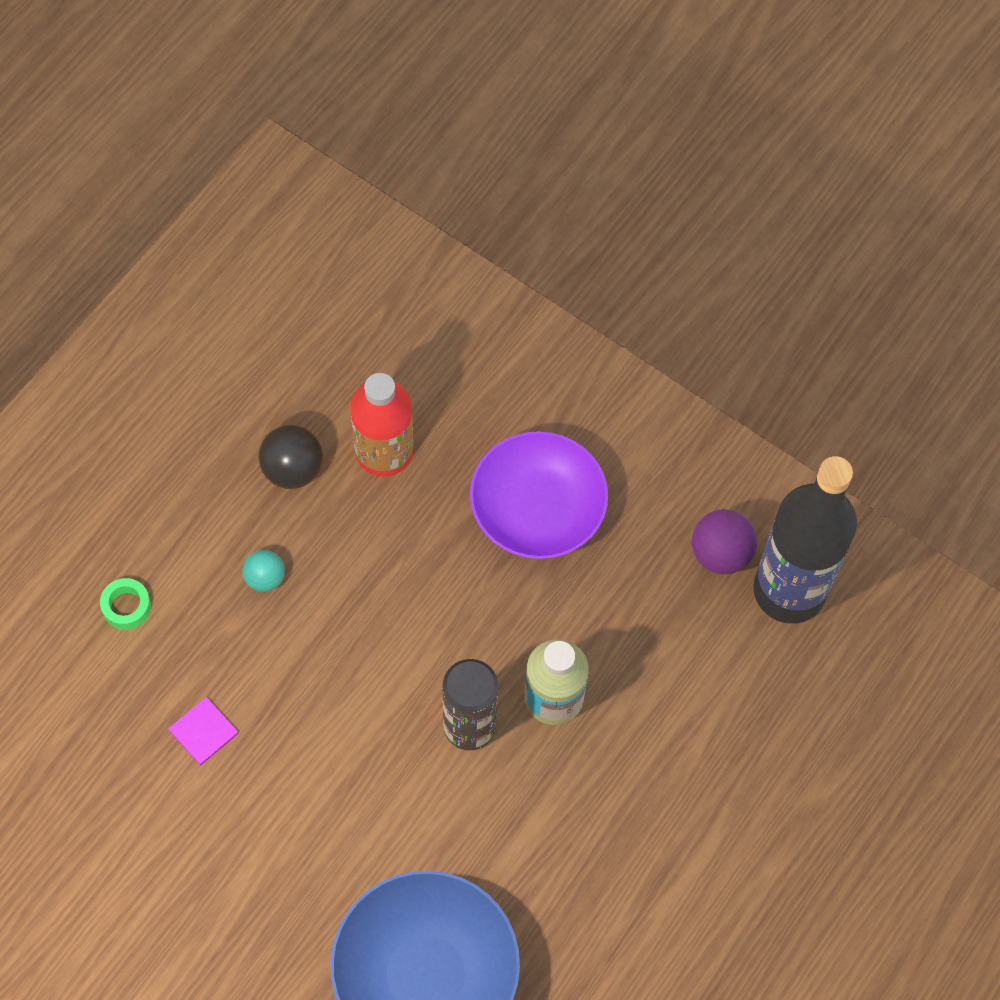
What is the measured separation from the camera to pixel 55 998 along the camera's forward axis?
83.69 inches

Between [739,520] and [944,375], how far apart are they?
103.1 cm

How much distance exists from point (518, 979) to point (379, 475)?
1.785 ft

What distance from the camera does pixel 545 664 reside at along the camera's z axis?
7.020ft

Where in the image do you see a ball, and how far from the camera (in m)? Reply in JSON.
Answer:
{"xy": [724, 541], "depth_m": 2.253}

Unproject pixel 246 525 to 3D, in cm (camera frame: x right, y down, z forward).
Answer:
(-26.3, 2.6, 231.9)

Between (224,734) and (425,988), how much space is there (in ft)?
1.057

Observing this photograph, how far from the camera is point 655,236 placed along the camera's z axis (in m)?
3.277

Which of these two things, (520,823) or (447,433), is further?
(447,433)

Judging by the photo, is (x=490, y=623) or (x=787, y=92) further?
(x=787, y=92)

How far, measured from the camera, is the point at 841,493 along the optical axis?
6.699 feet

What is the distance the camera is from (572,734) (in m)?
2.238

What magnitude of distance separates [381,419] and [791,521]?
42.5 centimetres

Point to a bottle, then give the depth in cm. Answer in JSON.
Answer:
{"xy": [807, 545], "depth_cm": 210.9}

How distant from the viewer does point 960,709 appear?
2.256 m

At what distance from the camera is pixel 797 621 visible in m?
2.283

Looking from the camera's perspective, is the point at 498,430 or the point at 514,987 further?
the point at 498,430

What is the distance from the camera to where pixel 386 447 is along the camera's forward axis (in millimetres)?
2276

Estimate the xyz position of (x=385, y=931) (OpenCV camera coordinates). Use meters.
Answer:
(-0.110, 0.414, 2.145)
